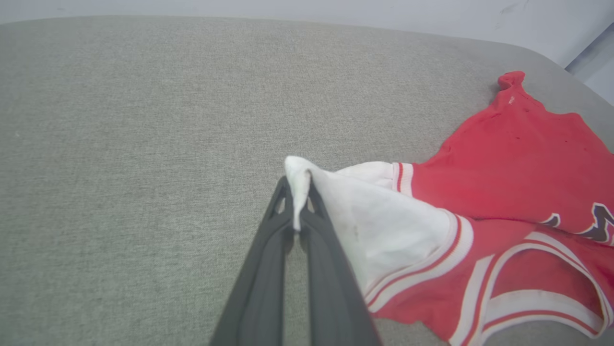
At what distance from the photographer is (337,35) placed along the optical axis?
0.35 meters

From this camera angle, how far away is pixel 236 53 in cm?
28.4

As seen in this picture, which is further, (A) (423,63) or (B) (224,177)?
(A) (423,63)

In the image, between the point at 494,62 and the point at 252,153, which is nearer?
the point at 252,153

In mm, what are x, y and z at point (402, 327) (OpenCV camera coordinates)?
(65, 107, 151)

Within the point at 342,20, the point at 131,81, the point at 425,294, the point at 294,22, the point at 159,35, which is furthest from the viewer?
the point at 342,20

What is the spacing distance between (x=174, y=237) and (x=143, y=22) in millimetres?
329

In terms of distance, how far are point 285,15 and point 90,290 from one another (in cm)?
59.8

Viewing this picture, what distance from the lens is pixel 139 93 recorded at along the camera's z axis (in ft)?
0.72

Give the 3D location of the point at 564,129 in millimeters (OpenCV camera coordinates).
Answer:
(328, -46, 276)

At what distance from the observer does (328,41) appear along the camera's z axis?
33.4 cm

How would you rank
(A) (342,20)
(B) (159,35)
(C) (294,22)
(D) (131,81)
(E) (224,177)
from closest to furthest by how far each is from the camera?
(E) (224,177) → (D) (131,81) → (B) (159,35) → (C) (294,22) → (A) (342,20)

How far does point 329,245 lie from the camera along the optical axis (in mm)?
67

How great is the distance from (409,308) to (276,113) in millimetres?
189

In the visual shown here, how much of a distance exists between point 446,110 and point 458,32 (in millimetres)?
587

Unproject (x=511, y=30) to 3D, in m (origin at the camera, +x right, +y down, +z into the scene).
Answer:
(0.643, -0.420, 0.687)

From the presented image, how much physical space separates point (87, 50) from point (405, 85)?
37.7 cm

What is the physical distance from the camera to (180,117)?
208mm

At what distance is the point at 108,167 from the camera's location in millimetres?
172

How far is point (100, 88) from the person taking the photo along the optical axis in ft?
0.71

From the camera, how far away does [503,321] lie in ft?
0.50

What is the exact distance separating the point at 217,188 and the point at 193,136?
0.182 feet

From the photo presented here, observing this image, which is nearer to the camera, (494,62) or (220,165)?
(220,165)
